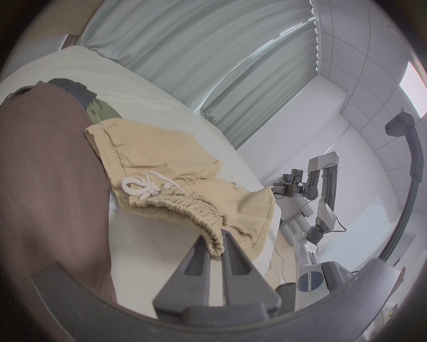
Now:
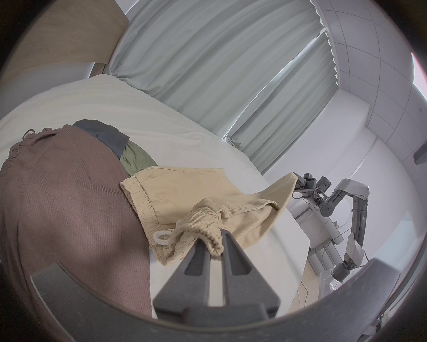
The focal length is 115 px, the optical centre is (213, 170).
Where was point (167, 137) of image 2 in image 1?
[135, 100]
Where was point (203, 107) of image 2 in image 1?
[176, 77]
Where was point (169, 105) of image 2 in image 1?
[140, 75]
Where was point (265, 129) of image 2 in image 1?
[239, 104]
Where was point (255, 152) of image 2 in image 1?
[228, 127]
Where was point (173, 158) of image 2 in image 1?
[140, 118]
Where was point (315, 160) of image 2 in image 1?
[287, 138]
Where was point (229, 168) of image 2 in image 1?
[200, 136]
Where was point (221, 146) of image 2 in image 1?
[193, 116]
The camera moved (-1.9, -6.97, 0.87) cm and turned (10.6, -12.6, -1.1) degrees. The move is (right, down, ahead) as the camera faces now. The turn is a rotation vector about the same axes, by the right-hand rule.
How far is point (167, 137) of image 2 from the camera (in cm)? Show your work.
Same point in image 1: (135, 100)
Lens distortion: too large to triangulate
Depth ~ 47.8 cm
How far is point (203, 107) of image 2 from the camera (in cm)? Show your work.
Same point in image 1: (176, 77)
Lens distortion: too large to triangulate
Depth ~ 111.3 cm
